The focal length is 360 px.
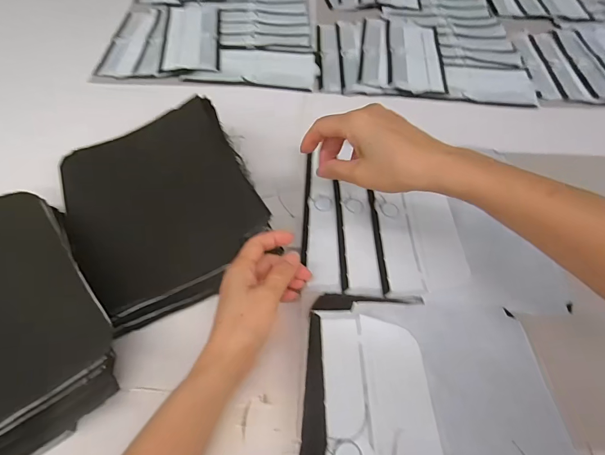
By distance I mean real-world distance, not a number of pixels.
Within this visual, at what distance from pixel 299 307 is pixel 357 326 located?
61 millimetres

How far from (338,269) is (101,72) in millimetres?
541

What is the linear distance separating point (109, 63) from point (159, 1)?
0.771 feet

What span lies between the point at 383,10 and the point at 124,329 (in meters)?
0.768

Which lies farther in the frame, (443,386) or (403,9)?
(403,9)

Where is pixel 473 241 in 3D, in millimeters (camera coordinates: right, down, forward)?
(195, 16, 414)

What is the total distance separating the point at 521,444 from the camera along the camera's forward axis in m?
0.284

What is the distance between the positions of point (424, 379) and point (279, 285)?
15.1 centimetres

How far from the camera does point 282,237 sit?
0.382m

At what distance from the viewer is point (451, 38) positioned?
712 millimetres

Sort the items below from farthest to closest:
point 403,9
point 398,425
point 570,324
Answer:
point 403,9 > point 570,324 > point 398,425

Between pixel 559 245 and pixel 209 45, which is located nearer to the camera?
pixel 559 245

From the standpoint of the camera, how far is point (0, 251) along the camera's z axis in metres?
0.365

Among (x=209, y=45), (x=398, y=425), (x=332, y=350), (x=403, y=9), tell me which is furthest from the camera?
(x=403, y=9)

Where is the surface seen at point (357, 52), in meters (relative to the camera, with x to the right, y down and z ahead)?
(0.104, -0.330, 0.684)

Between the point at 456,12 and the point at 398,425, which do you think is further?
the point at 456,12

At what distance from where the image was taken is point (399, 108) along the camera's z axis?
1.941 ft

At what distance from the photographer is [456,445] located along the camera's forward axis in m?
0.285

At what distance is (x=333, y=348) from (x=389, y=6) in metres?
0.746

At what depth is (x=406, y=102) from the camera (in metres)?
0.597

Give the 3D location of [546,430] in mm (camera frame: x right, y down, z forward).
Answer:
(197, 163, 292)

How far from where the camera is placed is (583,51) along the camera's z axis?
69.3 cm

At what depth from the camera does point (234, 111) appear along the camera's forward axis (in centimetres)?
57.4
